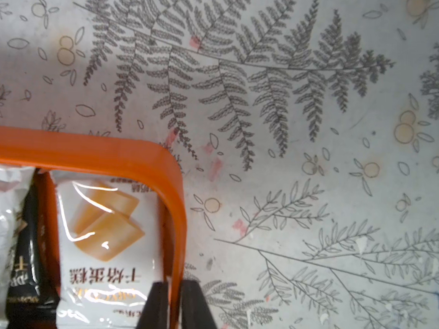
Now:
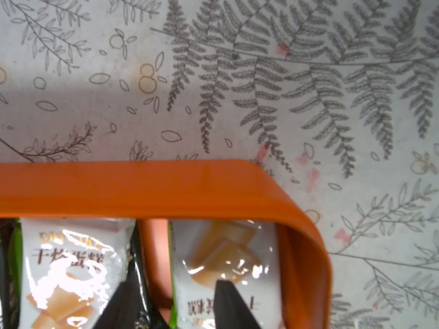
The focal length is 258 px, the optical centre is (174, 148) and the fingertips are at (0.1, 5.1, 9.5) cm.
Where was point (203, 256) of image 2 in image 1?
[87, 223]
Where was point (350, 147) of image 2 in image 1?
[250, 142]
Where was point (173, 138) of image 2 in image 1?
[87, 113]
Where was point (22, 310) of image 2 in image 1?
out of view
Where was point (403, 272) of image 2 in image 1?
[292, 266]
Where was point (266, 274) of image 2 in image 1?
[148, 246]
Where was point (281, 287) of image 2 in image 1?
[163, 262]
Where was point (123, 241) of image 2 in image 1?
[12, 202]
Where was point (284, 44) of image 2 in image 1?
[197, 38]
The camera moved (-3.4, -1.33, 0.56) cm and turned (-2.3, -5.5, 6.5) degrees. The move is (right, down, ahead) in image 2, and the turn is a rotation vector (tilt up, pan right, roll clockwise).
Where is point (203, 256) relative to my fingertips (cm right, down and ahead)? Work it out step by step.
In image 1: (87, 223)
Lens distortion: small
With the camera's turn undone = (87, 223) rotated by (2.3, 5.5, -6.5) degrees = (123, 218)
Shift in x = 123 − 203 = -80 px
Pixels from centre = 123 − 174 = -51 px
Depth = (focal length × move right − pixels from centre × move ahead) ÷ shift = (258 × (-3.4) − (-51) × 0.56) ÷ (-80) = (-877.2 − (-28.56)) ÷ (-80) = -848.64 ÷ (-80) = 10.6 cm
Right of the camera ≈ 1.2 cm
Down from the camera ≈ 4.2 cm
From the fingertips = (right, down, depth) − fingertips = (1.2, 4.2, 10.6) − (0.1, 5.1, 9.5) = (1.1, -0.9, 1.1) cm
Between the fingers? maybe
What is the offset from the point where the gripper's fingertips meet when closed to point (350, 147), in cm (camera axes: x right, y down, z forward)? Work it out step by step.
In image 1: (250, 142)
Lens distortion: small
With the camera's turn undone = (250, 142) rotated by (2.3, 5.5, -6.5) degrees = (276, 121)
Shift in x = 276 − 350 = -74 px
Pixels from centre = 276 − 174 = 102 px
Depth = (focal length × move right − pixels from centre × move ahead) ÷ shift = (258 × (-3.4) − 102 × 0.56) ÷ (-74) = (-877.2 − 57.12) ÷ (-74) = -934.32 ÷ (-74) = 12.6 cm
Right of the camera = (x − centre x) × depth ÷ focal length = (350 − 174) × 12.6 ÷ 258 = 8.6 cm
Down from the camera = (y − centre y) × depth ÷ focal length = (147 − 148) × 12.6 ÷ 258 = 0.0 cm
From the fingertips = (right, down, depth) − fingertips = (8.6, 0.0, 12.6) − (0.1, 5.1, 9.5) = (8.5, -5.1, 3.1) cm
Between the fingers? no
